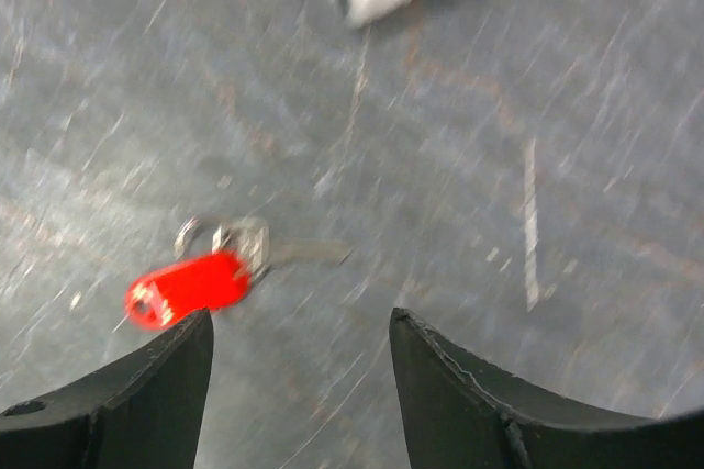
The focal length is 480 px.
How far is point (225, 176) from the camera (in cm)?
19.0
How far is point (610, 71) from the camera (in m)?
0.203
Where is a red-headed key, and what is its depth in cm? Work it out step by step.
Position in the image: (203, 282)
Edge pixels: (127, 311), (246, 269)
Size in the image = √((246 − 127)² + (311 − 269)²) = 126 px
Real size ≈ 5.0 cm
Depth = focal length × real size ÷ size in the image = 480 × 5.0 ÷ 126 = 19.0 cm
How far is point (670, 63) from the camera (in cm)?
20.5
